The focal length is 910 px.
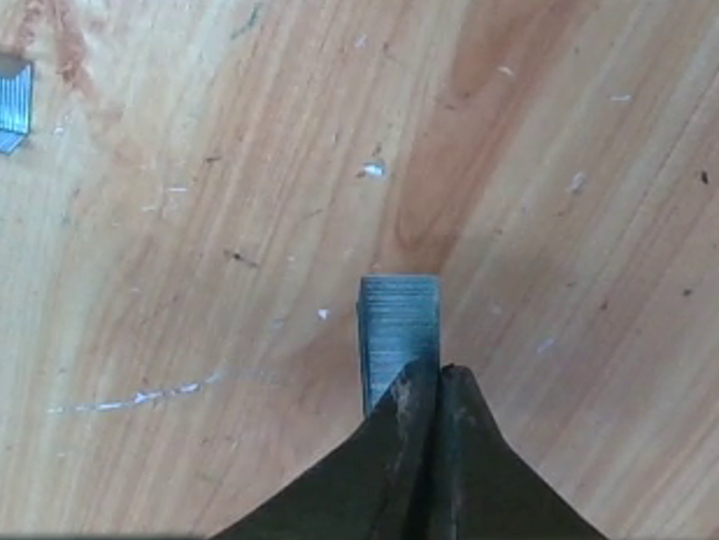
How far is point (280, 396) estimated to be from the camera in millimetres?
174

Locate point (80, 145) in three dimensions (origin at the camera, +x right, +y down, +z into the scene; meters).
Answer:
(-0.044, -0.020, 0.150)

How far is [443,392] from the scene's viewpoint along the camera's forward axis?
0.129m

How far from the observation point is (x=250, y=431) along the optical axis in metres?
0.179

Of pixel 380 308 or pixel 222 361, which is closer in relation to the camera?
pixel 380 308

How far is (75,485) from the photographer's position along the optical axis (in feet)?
0.619

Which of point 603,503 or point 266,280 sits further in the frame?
point 603,503

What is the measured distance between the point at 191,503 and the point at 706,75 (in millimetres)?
129

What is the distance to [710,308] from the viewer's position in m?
0.156

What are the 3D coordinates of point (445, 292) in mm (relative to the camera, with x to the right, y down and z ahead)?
(15, 4, 159)

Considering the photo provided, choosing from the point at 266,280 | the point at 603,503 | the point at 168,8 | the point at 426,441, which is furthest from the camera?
the point at 603,503

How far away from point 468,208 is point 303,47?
3.7 cm

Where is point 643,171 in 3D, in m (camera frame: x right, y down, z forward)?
(0.046, -0.016, 0.144)

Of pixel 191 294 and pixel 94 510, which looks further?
pixel 94 510

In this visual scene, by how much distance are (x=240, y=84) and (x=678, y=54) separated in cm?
6.7

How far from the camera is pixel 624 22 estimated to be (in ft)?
0.431

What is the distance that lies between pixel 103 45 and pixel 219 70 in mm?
17

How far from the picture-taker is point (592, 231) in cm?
15.0

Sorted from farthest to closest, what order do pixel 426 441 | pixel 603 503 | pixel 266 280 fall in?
1. pixel 603 503
2. pixel 266 280
3. pixel 426 441

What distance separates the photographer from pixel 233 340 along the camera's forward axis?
0.549 ft

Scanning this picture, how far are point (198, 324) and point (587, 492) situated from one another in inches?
3.32

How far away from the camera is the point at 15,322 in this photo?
0.553ft

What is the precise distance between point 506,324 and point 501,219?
21 millimetres
